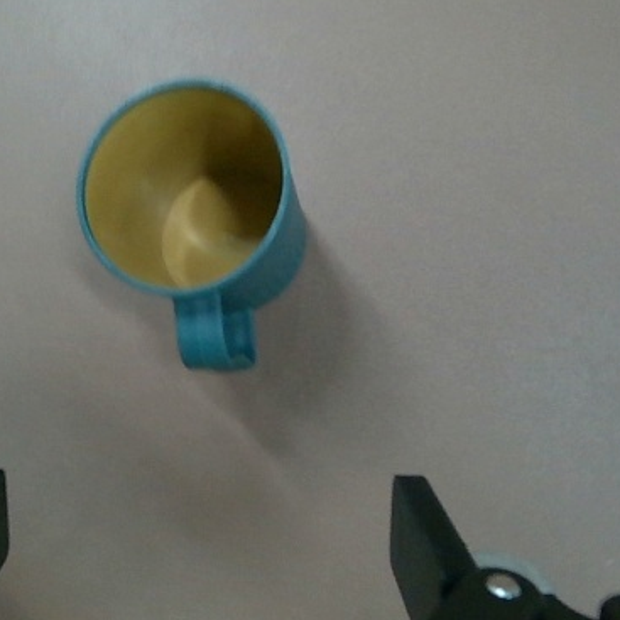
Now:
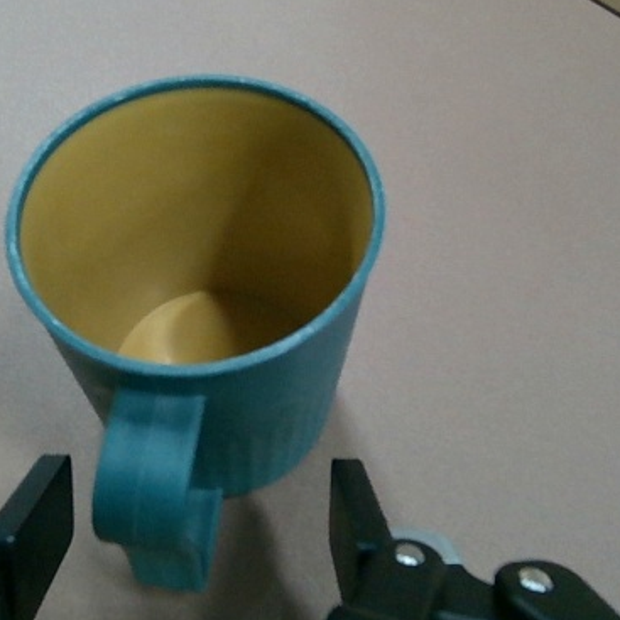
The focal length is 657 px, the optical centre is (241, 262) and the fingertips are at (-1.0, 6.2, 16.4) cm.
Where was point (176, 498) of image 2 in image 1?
[220, 345]
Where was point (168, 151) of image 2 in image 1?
[150, 130]
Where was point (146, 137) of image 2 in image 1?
[135, 130]
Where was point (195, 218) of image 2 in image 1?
[182, 147]
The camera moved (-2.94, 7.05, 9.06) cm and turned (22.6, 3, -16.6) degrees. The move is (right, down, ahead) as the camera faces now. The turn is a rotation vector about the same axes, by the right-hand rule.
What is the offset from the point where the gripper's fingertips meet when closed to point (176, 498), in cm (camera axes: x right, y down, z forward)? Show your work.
Match in image 1: (220, 345)
Lens distortion: small
Corrected for the turn = (220, 345) rotated by (-22.6, -3, 16.6) degrees = (113, 618)
Shift in y = 618 - 498 = 120 px
Pixels from centre = 618 - 262 = 356 px
Depth = (focal length × move down - pixels from centre × move ahead) / shift = (657 × 7.05 - 356 × 9.06) / 120 = (4631.85 - 3225.36) / 120 = 1406.49 / 120 = 11.7 cm
Right of the camera = (x - centre x) × depth / focal length = (176 - 241) × 11.7 / 657 = -1.2 cm
Down from the camera = (y - centre y) × depth / focal length = (498 - 262) × 11.7 / 657 = 4.2 cm
From the fingertips = (right, down, depth) - fingertips = (-1.2, 4.2, 11.7) - (-1.0, 6.2, 16.4) = (-0.2, -2.0, -4.7) cm
Would closing now pinch that exact spot? no
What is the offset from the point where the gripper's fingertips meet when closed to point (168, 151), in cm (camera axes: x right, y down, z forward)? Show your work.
Match in image 1: (150, 130)
Lens distortion: small
Corrected for the turn = (150, 130) rotated by (-22.6, -3, 16.6) degrees = (120, 363)
Shift in y = 363 - 151 = 212 px
Pixels from centre = 363 - 262 = 101 px
Depth = (focal length × move down - pixels from centre × move ahead) / shift = (657 × 7.05 - 101 × 9.06) / 212 = (4631.85 - 915.06) / 212 = 3716.79 / 212 = 17.5 cm
Right of the camera = (x - centre x) × depth / focal length = (168 - 241) × 17.5 / 657 = -1.9 cm
Down from the camera = (y - centre y) × depth / focal length = (151 - 262) × 17.5 / 657 = -3.0 cm
From the fingertips = (right, down, depth) - fingertips = (-1.9, -3.0, 17.5) - (-1.0, 6.2, 16.4) = (-0.9, -9.2, 1.1) cm
Would closing now pinch that exact spot? no
